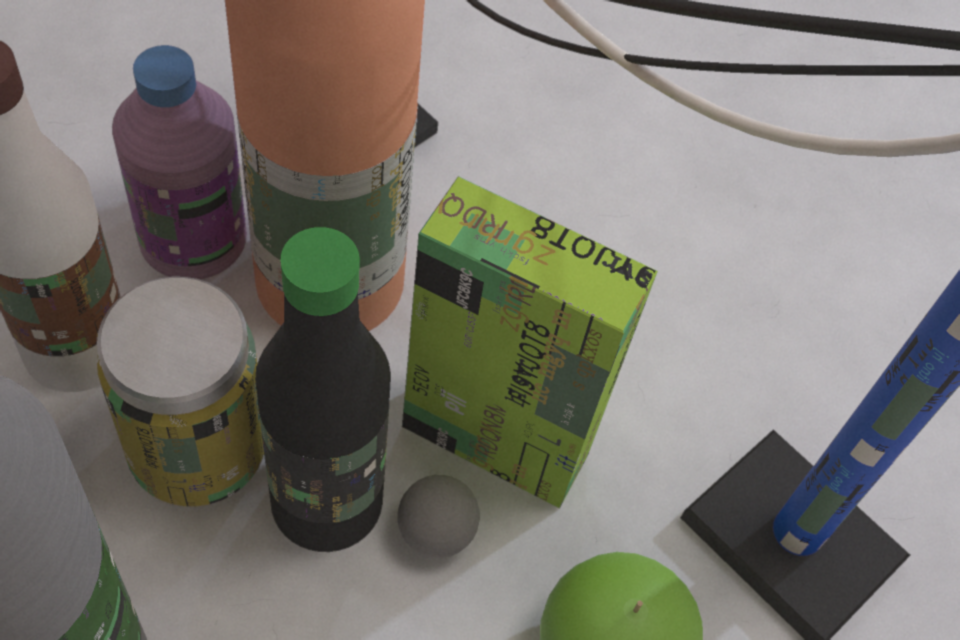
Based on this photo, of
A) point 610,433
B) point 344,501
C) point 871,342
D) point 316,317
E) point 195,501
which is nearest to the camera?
point 316,317

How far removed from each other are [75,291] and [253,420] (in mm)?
108

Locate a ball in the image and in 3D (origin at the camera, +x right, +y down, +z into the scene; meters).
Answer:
[438,516], at (-0.021, 0.099, 0.645)

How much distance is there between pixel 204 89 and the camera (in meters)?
0.671

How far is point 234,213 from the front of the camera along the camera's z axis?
0.726 meters

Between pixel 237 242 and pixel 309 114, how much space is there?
0.198 meters

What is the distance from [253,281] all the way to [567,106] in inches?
9.55

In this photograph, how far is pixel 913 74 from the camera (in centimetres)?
45.1

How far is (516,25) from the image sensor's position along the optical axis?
61.9cm

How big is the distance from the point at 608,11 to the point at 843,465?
0.419 m

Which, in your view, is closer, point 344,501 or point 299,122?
point 299,122

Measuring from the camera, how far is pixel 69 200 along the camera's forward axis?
593 mm

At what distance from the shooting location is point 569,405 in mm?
606

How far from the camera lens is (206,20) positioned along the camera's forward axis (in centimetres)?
85.8

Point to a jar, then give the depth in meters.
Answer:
(182, 389), 0.582 meters

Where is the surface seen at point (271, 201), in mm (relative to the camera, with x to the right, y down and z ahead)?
(-104, -59, 638)

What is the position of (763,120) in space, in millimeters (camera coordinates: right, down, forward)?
(189, -133, 856)

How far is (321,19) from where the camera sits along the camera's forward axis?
0.531m

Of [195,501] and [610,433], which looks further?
[610,433]
